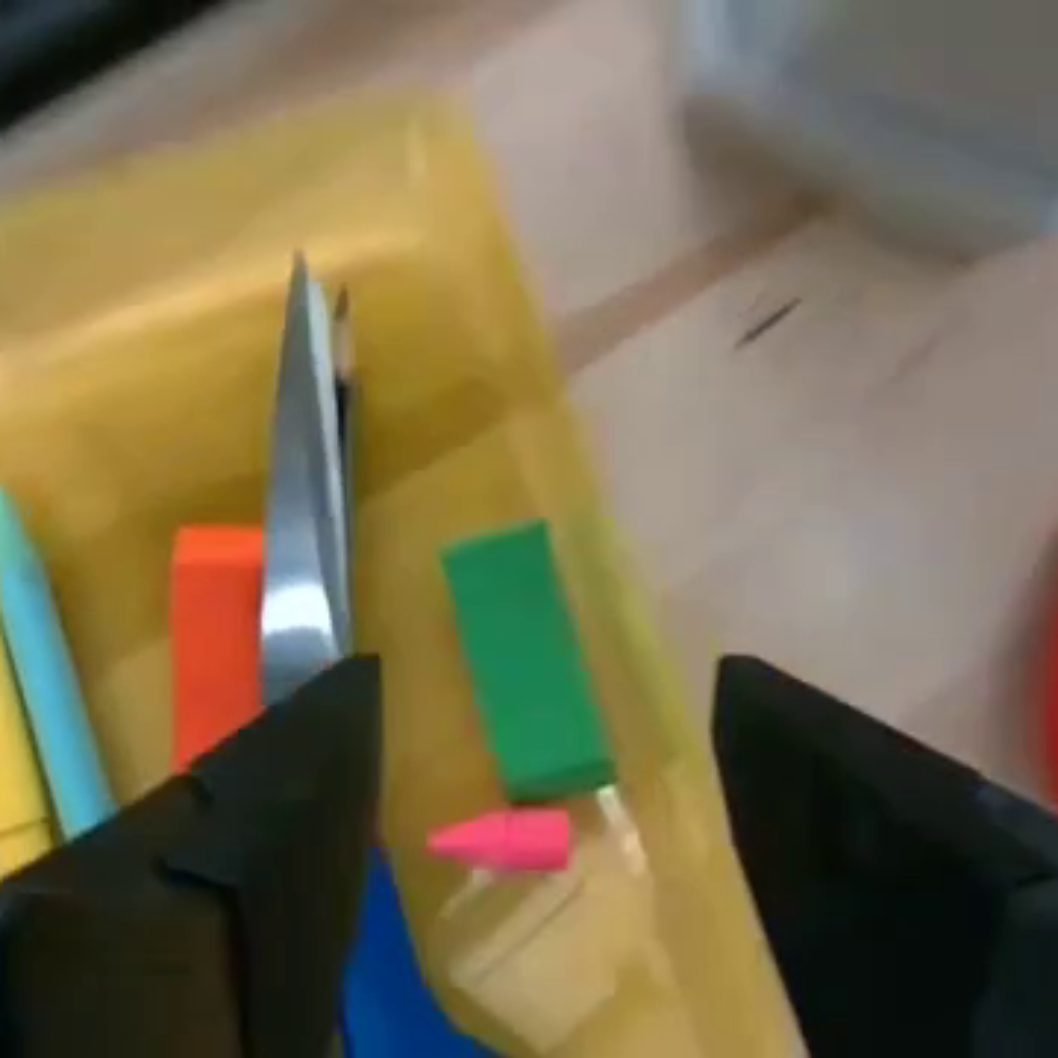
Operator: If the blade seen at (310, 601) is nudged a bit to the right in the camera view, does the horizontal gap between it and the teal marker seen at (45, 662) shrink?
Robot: no
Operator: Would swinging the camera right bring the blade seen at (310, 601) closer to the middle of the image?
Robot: no
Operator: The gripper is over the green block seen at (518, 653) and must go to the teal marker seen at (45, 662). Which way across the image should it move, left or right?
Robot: left
